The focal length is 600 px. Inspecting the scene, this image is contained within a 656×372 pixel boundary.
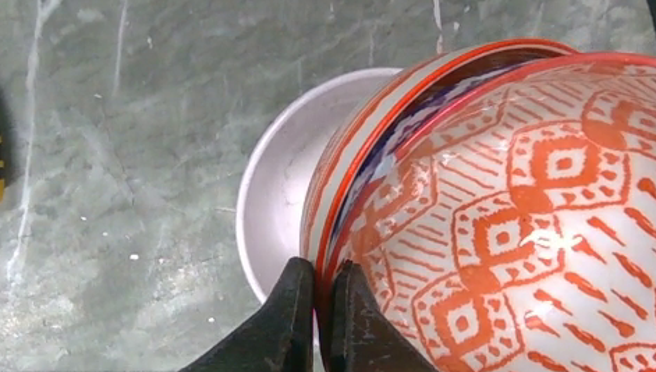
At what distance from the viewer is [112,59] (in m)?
0.24

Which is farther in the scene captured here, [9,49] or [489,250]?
[9,49]

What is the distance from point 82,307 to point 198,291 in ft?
0.16

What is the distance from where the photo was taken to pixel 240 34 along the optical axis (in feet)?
0.82

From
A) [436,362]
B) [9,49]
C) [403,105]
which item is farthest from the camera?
[9,49]

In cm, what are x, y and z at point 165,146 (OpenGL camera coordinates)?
(-6.7, 1.6, -25.3)

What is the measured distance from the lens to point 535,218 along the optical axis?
0.17 metres

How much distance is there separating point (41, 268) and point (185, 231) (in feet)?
0.20

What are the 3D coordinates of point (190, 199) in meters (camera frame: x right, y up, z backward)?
(-0.059, -0.006, -0.260)

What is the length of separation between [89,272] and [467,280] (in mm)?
164

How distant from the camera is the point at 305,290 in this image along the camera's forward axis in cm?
11.8

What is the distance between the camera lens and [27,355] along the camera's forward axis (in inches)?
10.12

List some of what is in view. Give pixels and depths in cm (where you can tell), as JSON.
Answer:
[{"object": "plain white bowl", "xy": [275, 191]}, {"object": "red bowl", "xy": [564, 226], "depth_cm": 17.2}]

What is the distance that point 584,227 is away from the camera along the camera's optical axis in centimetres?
17.1

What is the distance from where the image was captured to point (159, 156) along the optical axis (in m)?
0.25

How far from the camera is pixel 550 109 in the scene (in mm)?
162

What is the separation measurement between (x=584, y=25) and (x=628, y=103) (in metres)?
0.15
